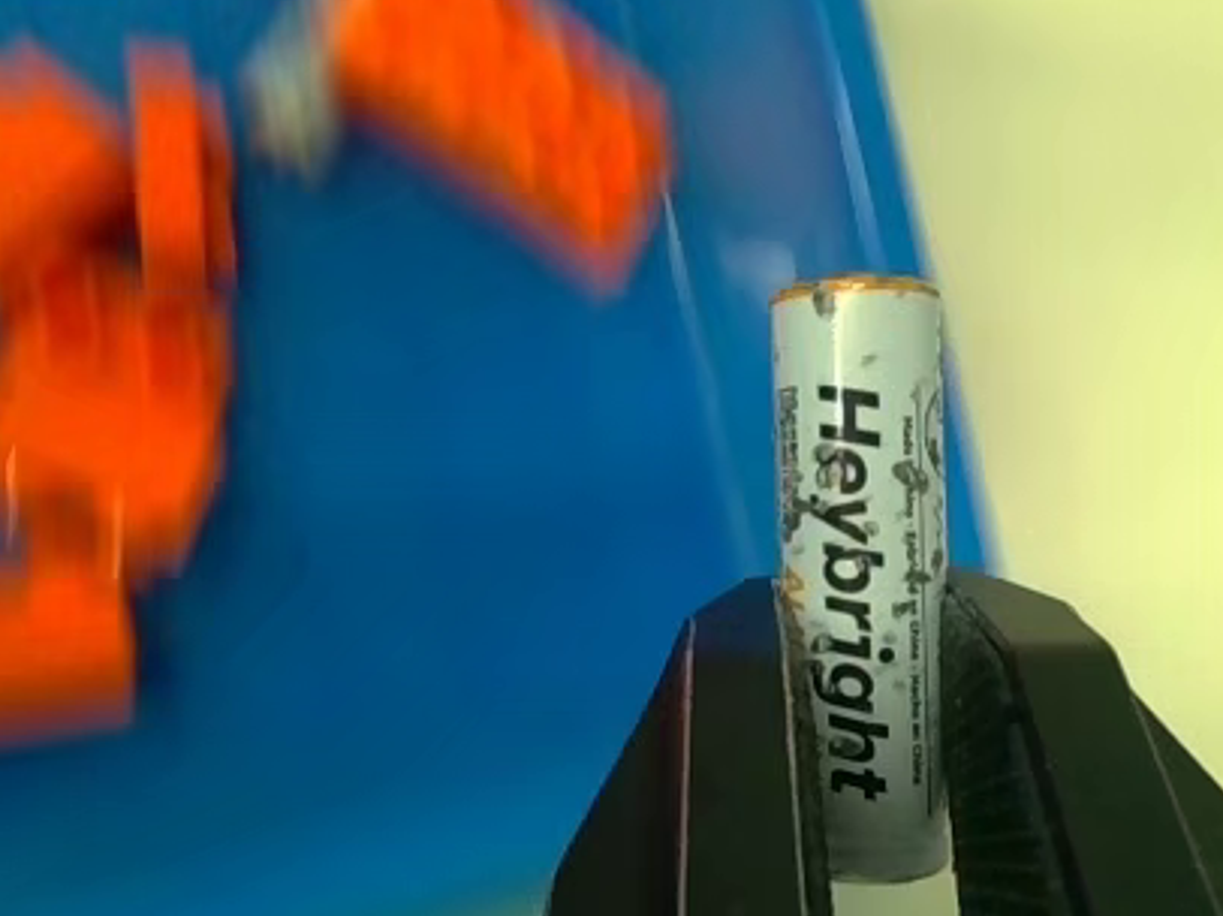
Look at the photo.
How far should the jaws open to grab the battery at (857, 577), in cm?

1.2 centimetres

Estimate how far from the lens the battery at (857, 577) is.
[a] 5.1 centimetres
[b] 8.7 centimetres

b

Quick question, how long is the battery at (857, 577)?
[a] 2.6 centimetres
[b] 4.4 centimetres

b

